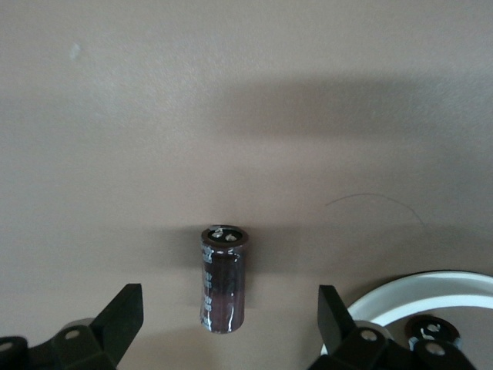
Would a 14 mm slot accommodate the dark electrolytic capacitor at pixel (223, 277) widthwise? no
